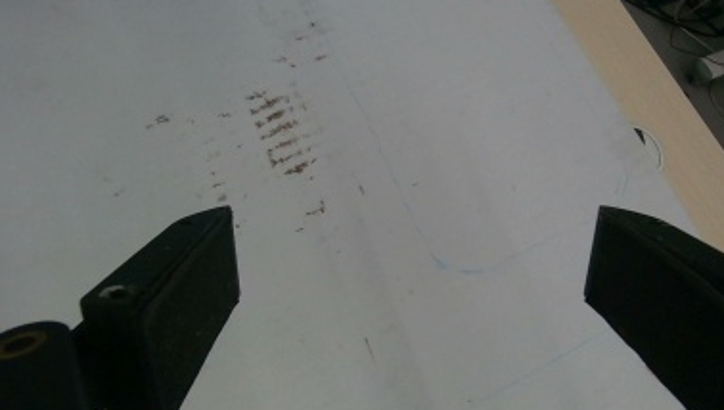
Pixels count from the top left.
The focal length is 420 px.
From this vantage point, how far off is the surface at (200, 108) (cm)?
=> 30.5cm.
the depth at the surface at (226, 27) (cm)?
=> 32.7cm.
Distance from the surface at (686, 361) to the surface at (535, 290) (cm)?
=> 22.9cm.
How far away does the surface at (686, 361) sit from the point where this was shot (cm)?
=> 6.9cm.
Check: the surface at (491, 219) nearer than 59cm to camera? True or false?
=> True.
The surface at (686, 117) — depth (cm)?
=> 36.6cm.
